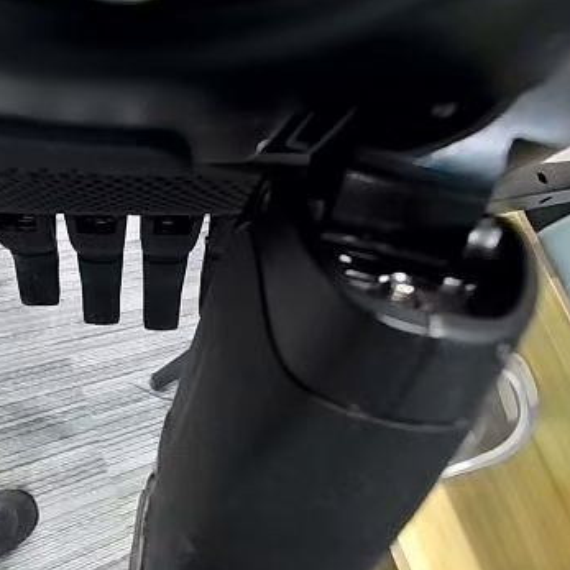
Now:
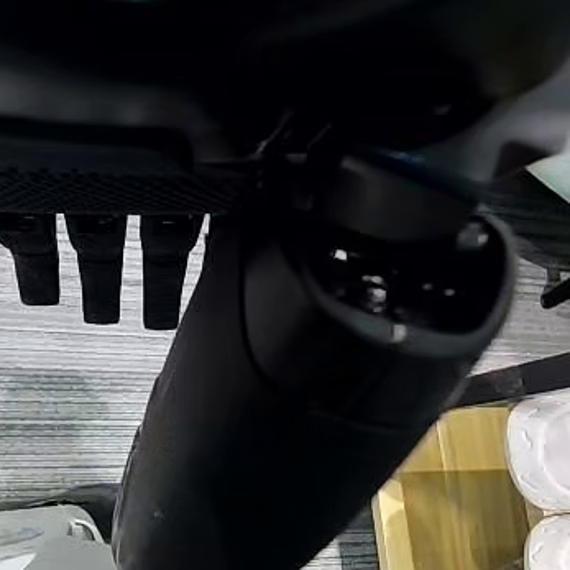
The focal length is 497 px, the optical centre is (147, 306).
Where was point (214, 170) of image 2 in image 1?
on the gripper
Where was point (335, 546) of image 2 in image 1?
hidden
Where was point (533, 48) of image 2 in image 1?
on the gripper
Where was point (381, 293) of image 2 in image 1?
on the gripper
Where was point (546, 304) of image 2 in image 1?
hidden
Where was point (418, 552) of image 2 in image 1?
hidden
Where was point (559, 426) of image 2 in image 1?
hidden
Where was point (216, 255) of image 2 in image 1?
on the gripper
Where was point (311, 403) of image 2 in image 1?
on the gripper
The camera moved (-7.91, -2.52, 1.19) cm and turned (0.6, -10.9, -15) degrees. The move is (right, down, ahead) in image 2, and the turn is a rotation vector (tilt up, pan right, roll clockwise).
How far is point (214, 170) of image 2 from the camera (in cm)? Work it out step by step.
In image 1: it moves with the camera, so can't triangulate
Depth ≈ 6.5 cm
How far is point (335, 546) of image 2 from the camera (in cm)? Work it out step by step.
In image 1: hidden, so can't triangulate
Depth ≈ 58.6 cm
